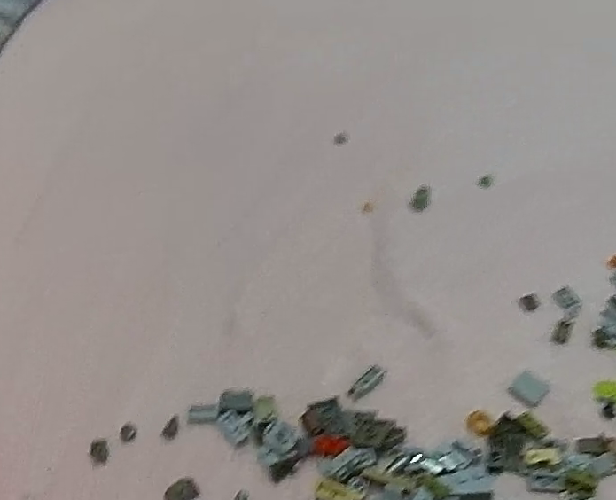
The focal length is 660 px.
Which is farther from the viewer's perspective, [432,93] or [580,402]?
[432,93]

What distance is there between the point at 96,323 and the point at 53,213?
0.120m

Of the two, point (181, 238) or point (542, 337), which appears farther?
point (181, 238)

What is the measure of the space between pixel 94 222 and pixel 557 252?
11.68 inches

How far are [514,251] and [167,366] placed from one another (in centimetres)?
21.0

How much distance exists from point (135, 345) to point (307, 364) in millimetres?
95

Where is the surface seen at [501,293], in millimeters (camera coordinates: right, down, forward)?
(107, 23, 360)

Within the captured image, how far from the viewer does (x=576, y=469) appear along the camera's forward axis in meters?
0.273

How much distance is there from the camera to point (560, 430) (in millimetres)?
292

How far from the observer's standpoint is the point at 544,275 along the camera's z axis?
0.370 meters

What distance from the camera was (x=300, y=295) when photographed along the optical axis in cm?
36.4

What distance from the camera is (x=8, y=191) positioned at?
468 mm

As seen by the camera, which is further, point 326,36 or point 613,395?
point 326,36

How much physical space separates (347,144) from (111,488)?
0.284 m

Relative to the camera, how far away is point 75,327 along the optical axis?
1.180ft

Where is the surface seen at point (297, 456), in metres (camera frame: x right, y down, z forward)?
(-0.006, 0.091, 0.286)

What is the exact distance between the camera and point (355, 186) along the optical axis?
433 millimetres

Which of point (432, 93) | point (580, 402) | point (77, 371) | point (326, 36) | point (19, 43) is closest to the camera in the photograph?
point (580, 402)

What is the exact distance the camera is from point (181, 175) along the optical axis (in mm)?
456

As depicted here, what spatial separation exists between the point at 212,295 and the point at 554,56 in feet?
1.360

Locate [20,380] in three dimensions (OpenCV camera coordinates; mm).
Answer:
(-160, 62, 336)

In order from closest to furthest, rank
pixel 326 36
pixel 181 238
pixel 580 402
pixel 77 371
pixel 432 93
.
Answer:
pixel 580 402 → pixel 77 371 → pixel 181 238 → pixel 432 93 → pixel 326 36

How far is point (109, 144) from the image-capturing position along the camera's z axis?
0.496 m
